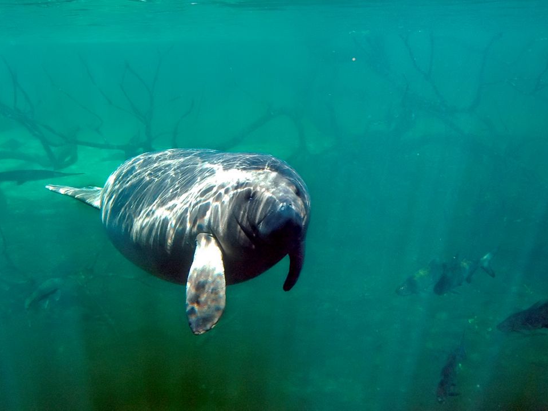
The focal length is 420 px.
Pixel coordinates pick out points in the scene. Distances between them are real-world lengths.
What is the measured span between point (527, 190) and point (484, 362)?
41.0 ft

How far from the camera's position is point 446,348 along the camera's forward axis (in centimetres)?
835

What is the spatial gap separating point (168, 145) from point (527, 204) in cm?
1920

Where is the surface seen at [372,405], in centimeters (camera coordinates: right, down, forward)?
(164, 331, 683)

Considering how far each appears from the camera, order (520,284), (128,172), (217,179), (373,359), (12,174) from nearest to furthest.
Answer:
1. (217,179)
2. (128,172)
3. (373,359)
4. (520,284)
5. (12,174)

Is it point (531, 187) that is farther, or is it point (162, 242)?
point (531, 187)

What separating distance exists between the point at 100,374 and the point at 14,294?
441 cm

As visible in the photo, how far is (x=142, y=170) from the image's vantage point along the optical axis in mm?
5257

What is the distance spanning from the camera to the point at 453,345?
8.37 meters

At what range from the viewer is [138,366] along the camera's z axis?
730cm

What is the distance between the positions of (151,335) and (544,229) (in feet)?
45.7

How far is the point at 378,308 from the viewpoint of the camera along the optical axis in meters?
10.3

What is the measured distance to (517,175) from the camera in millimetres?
18328

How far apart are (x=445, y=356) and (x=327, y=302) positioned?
10.8 feet

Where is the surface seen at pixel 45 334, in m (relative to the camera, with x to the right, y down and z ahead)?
(-4.52, 2.57, 8.72)

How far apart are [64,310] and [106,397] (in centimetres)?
356

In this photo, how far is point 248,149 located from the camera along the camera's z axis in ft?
72.6

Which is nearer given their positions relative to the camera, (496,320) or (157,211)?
(157,211)

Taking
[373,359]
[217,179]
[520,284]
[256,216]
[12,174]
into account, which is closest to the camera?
[256,216]

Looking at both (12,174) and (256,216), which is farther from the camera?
(12,174)

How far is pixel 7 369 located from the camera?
25.4 ft

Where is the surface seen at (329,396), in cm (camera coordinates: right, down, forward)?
(96, 326, 707)

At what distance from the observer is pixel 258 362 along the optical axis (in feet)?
25.4
